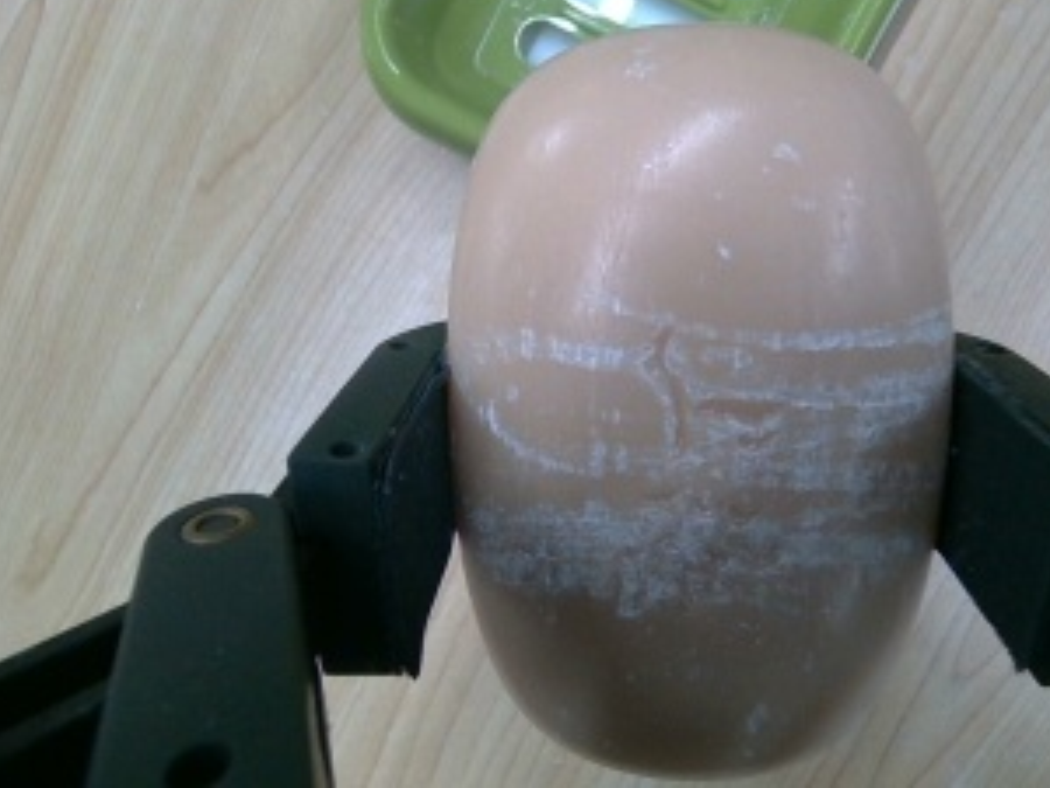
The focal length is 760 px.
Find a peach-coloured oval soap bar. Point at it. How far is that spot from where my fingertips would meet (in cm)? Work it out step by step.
Where the fingertips would meet: pixel (677, 381), depth ≈ 11.2 cm
Peach-coloured oval soap bar: pixel (705, 337), depth ≈ 6.6 cm
Ahead = object depth - fingertip depth = 6.6 - 11.2 = -4.6 cm
Right of the fingertips ≈ -0.2 cm
Down from the fingertips ≈ -0.5 cm
Total distance = sqrt(ahead^2 + right^2 + down^2) = sqrt((-4.6)^2 + (-0.2)^2 + (-0.5)^2) = 4.6 cm
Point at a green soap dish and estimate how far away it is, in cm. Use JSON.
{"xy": [470, 8], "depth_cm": 16.5}
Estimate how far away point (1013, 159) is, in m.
0.177
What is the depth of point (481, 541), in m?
0.078
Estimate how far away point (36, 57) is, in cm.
18.4
